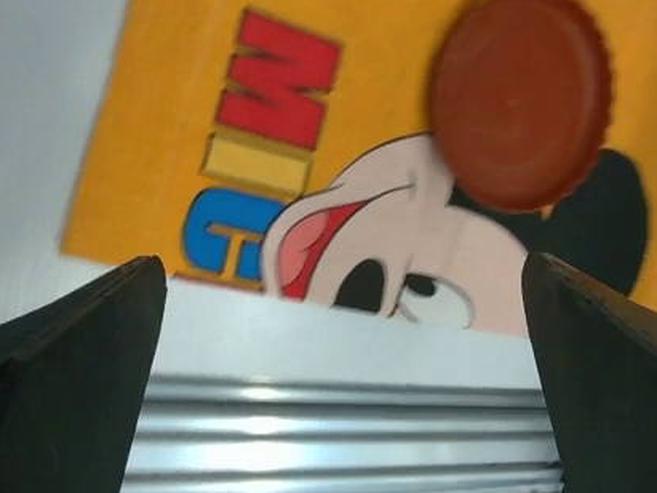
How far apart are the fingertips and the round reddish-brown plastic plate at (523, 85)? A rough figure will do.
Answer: ~0.39 m.
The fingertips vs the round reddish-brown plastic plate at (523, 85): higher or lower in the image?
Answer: Lower.
